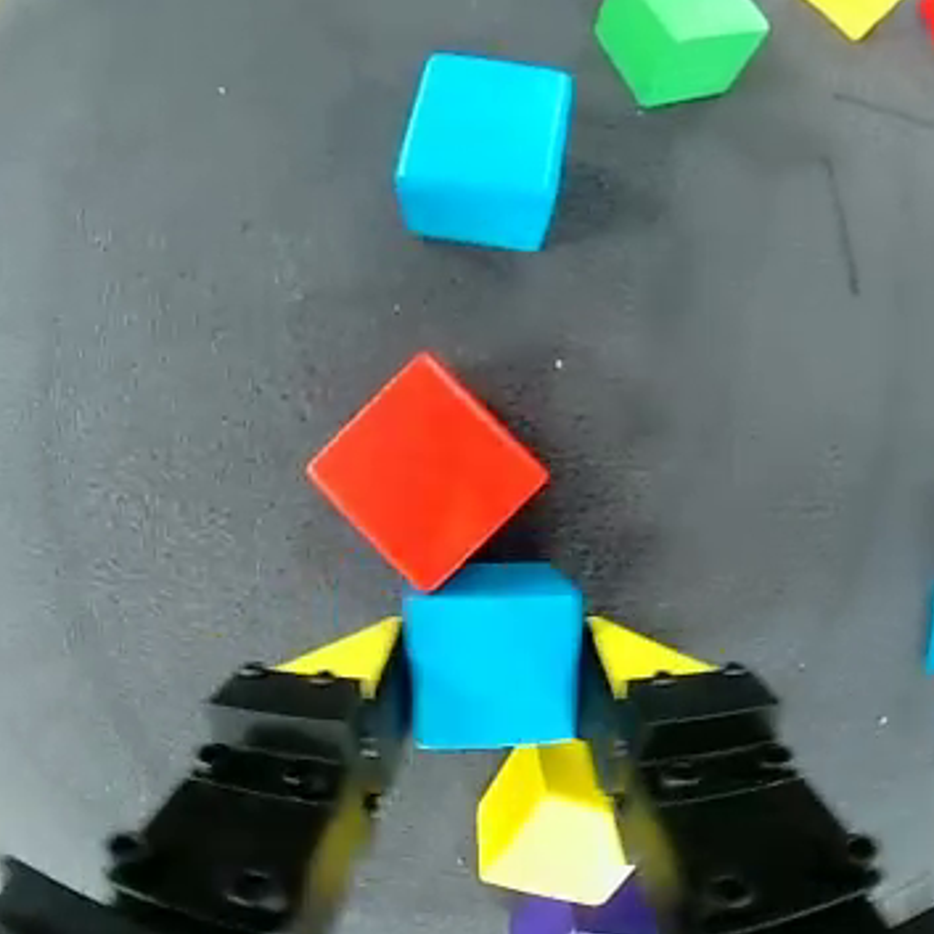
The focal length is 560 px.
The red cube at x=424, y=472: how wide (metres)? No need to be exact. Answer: About 0.03 metres
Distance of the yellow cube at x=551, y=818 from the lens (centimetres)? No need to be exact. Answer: About 9 centimetres
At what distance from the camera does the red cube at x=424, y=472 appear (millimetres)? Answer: About 89 millimetres
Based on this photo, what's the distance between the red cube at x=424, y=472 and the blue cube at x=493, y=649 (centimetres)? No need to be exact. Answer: About 3 centimetres
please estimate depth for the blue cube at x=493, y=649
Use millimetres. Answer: About 87 millimetres
